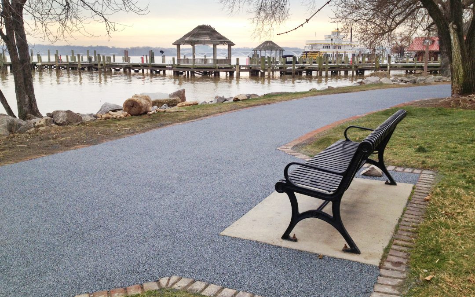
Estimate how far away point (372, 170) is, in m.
5.723
